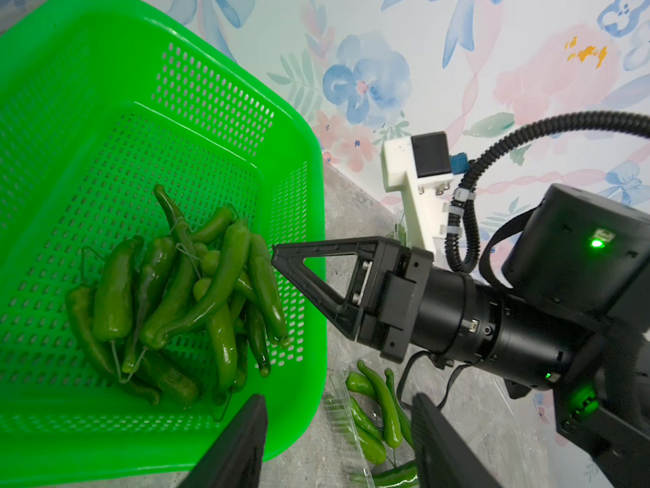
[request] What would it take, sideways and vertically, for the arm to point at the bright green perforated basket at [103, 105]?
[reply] left: 25.0 cm; up: 8.4 cm
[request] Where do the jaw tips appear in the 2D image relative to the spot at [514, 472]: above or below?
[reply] above
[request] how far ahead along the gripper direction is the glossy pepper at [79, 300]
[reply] approximately 9.8 cm
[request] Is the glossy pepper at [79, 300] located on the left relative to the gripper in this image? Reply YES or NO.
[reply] YES
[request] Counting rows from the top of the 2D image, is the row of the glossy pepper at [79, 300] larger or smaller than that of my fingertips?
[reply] smaller
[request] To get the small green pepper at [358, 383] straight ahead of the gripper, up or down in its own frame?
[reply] down
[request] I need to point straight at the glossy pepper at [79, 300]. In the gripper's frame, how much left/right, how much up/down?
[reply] left: 18.9 cm; down: 3.2 cm
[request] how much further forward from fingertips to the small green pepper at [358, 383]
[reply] approximately 17.4 cm
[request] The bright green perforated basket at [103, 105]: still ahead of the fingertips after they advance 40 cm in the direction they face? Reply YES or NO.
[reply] NO
